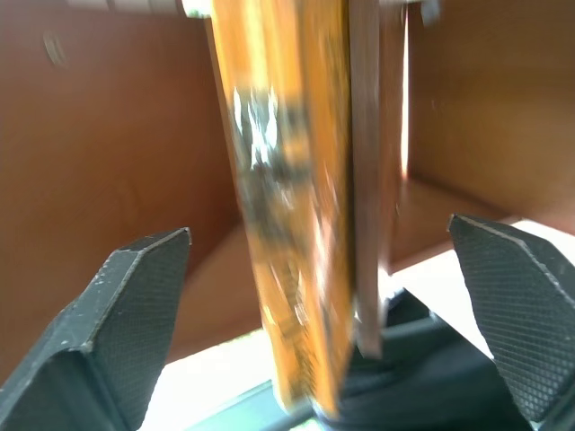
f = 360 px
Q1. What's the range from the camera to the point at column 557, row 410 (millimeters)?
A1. 67 millimeters

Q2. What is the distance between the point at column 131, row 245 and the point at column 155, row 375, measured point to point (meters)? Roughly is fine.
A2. 0.03 meters

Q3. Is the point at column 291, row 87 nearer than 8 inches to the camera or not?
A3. yes

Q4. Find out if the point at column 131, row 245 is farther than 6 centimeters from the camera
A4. yes

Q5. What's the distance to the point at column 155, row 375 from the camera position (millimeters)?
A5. 80 millimeters

